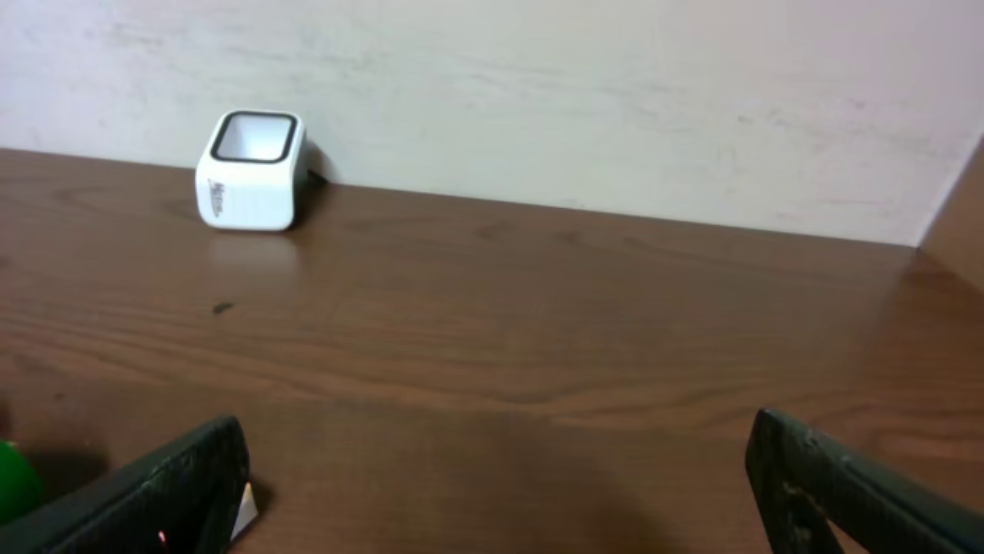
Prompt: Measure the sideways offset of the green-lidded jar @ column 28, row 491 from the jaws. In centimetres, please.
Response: left: 19.8 centimetres

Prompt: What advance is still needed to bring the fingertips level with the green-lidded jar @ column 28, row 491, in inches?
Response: around 3.2 inches

